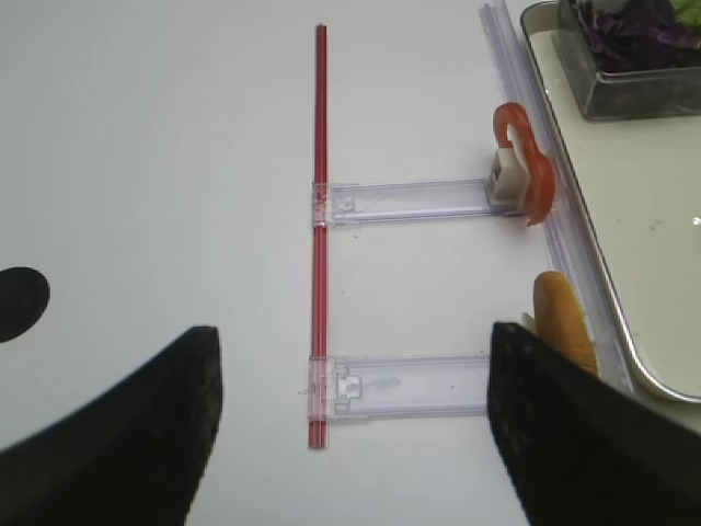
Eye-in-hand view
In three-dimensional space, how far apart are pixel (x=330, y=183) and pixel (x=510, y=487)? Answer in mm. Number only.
242
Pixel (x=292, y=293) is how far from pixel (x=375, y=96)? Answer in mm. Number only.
202
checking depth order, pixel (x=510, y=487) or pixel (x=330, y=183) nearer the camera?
pixel (x=510, y=487)
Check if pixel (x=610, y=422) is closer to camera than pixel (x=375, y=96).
Yes.
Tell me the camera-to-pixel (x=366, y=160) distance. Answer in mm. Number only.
433
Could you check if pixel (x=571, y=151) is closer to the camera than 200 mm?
No.
